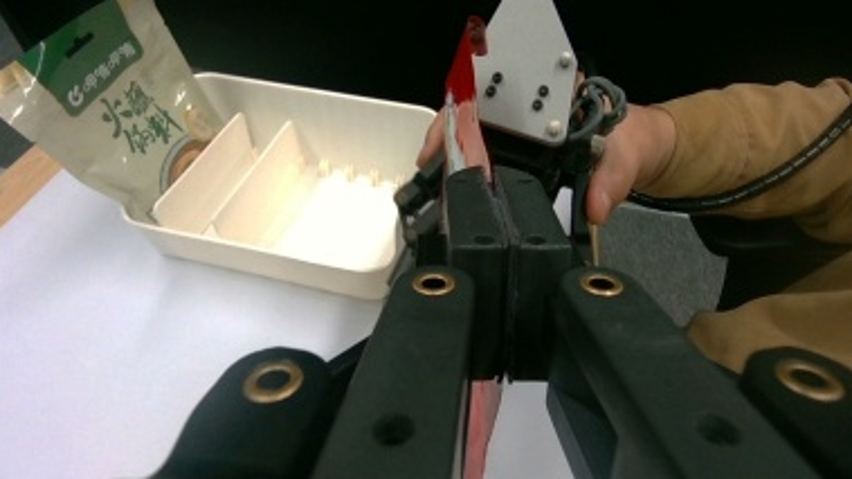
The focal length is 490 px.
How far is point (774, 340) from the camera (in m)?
0.332
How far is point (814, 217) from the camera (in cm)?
38.6
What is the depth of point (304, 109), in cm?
41.9
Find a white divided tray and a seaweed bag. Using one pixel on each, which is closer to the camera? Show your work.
White divided tray: pixel (275, 210), depth: about 42.8 cm
Seaweed bag: pixel (100, 97), depth: about 33.6 cm
Depths: 33.6 < 42.8
Closer: seaweed bag
